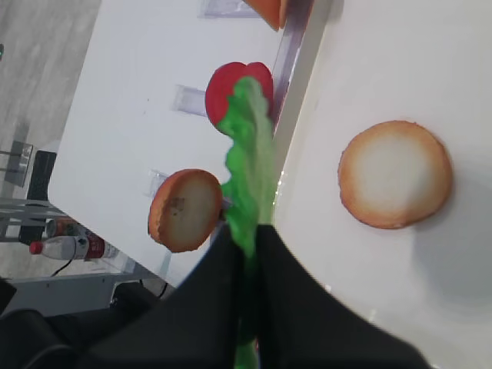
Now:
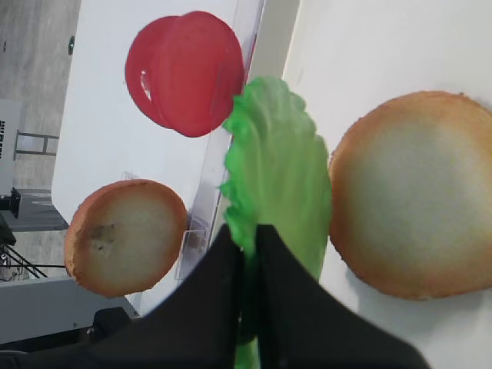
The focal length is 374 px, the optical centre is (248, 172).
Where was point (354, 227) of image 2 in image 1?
[357, 193]
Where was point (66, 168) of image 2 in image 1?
[73, 168]
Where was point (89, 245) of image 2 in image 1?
[169, 211]
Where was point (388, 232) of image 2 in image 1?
[378, 193]
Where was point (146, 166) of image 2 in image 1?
[175, 164]
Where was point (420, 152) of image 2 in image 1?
[395, 151]
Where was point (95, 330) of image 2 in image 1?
[118, 299]
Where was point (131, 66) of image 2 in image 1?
[211, 92]
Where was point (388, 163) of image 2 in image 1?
[378, 157]
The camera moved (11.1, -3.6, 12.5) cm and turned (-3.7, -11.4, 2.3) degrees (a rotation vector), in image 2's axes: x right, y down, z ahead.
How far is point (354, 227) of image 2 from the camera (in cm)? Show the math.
In image 1: (357, 193)
Lens distortion: small
Corrected for the turn = (357, 193) rotated by (3.7, 11.4, -2.3) degrees = (444, 163)
Shift in x = 444 - 354 = 90 px
Pixels from centre = 444 - 248 = 196 px
Depth = (focal length · move right - pixels from centre · move ahead) / shift = (374 · 11.1 - 196 · 12.5) / 90 = (4151.4 - 2450) / 90 = 1701.4 / 90 = 18.9 cm
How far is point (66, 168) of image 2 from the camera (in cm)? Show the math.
In image 1: (73, 168)
Lens distortion: small
Corrected for the turn = (73, 168) rotated by (3.7, 11.4, -2.3) degrees = (156, 150)
Shift in x = 156 - 66 = 90 px
Pixels from centre = 156 - 248 = -92 px
Depth = (focal length · move right - pixels from centre · move ahead) / shift = (374 · 11.1 - (-92) · 12.5) / 90 = (4151.4 - (-1150)) / 90 = 5301.4 / 90 = 58.9 cm
